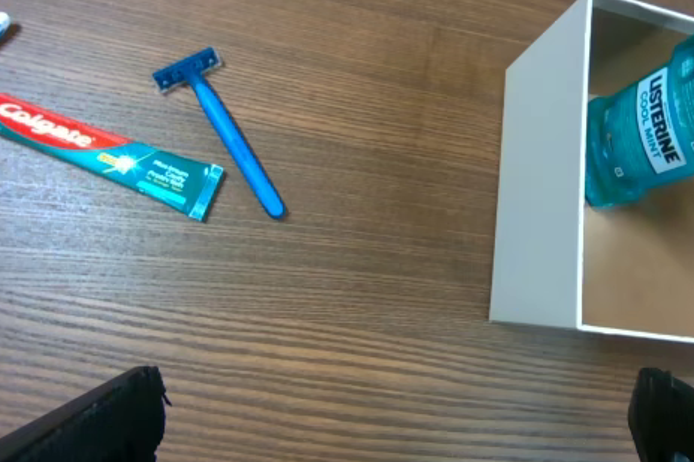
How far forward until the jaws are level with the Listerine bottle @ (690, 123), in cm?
Estimated 17.6 cm.
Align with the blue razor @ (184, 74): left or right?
Going by the photo, left.
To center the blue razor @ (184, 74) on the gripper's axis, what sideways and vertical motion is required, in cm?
Aligning the claw with the blue razor @ (184, 74) in the gripper's own frame takes 13.1 cm to the left and 2.2 cm up.
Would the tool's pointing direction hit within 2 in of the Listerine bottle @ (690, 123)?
no
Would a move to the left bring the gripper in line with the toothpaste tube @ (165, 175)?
yes
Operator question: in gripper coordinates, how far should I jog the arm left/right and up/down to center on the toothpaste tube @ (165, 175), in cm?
Move 13.6 cm to the left and 2.8 cm down.
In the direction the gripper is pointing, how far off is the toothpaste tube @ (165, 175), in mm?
That'd be 191 mm.
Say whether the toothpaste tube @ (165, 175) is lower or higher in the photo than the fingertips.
In the photo, the toothpaste tube @ (165, 175) appears higher than the fingertips.
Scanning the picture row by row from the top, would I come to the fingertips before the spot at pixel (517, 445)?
Yes.
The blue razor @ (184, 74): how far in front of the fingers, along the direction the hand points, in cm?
23.2 cm along the approach axis.
